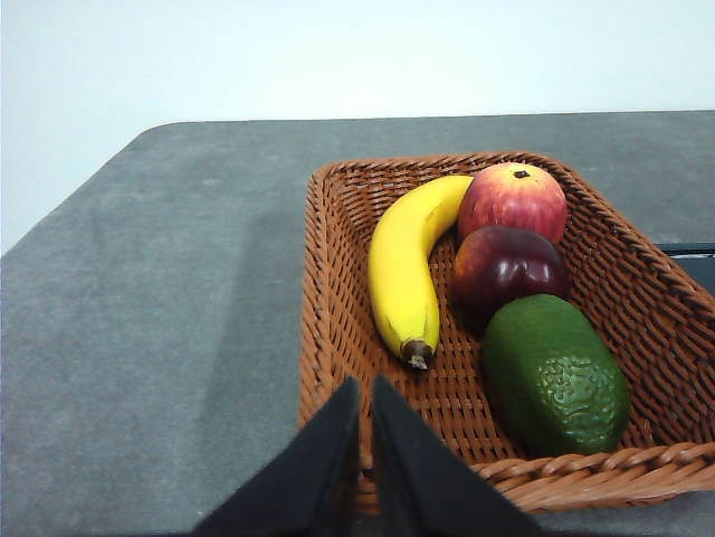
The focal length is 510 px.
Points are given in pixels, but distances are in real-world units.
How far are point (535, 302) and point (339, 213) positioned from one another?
16.2cm

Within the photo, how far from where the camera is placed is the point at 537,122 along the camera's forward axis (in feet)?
2.18

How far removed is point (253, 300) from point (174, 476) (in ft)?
0.44

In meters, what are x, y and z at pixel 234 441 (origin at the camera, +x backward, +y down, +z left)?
(-0.249, 0.084, 0.065)

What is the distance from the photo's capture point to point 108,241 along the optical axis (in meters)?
0.42

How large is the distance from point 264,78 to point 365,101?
0.13 metres

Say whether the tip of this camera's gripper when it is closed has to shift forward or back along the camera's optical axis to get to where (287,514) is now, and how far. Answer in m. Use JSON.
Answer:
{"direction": "back", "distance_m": 0.053}

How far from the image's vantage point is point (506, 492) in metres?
0.16

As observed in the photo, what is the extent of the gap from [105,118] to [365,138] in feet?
1.14

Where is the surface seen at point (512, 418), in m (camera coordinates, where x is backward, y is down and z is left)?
(-0.234, 0.069, -0.067)

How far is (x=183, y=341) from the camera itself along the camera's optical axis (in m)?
0.31

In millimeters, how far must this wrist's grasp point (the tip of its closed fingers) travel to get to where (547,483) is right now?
80

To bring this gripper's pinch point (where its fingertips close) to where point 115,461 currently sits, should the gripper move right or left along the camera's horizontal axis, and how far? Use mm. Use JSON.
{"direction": "left", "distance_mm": 119}

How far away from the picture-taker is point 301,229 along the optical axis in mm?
431

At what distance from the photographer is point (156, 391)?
0.28 m

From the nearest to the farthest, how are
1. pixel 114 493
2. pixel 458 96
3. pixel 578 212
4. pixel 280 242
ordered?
pixel 114 493, pixel 578 212, pixel 280 242, pixel 458 96

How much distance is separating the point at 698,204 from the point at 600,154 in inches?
5.20

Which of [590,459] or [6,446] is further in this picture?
[6,446]

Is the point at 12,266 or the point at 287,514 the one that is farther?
the point at 12,266

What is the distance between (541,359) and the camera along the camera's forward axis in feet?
0.72

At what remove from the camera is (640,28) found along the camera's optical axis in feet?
2.08

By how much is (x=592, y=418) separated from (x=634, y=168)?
41.2 cm

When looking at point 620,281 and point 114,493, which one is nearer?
point 114,493

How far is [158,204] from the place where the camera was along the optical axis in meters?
0.47

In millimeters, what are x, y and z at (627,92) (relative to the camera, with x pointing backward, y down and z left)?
(-679, -235, -348)

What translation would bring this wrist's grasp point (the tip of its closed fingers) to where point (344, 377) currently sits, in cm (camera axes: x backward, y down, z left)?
(-9.2, 1.6, 1.0)

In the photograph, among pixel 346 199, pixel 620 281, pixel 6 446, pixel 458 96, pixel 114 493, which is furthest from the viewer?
pixel 458 96
